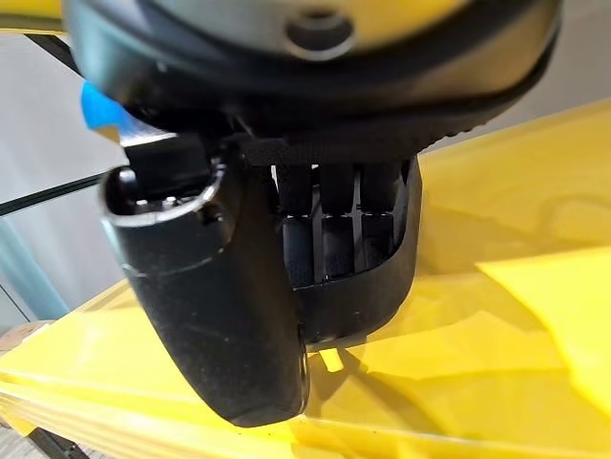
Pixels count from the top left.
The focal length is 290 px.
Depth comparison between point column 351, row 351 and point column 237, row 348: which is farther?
Comparing point column 351, row 351 with point column 237, row 348, the object at greater depth is point column 351, row 351.
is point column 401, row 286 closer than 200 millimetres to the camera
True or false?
true
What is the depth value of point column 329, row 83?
Relative to the camera, point column 329, row 83 sits at a depth of 51 millimetres.
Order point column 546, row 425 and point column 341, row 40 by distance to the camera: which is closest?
Checking point column 546, row 425 against point column 341, row 40, the one with less depth is point column 341, row 40.
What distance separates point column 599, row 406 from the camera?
The range from the camera to point column 599, row 406 is 87 millimetres.
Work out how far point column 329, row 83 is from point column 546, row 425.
Measured in 3D, the distance from point column 329, row 83 to point column 546, row 425 is 116 millimetres.
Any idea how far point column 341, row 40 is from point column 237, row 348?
The Euclidean distance from point column 341, row 40 to point column 237, row 348 measures 62 millimetres.
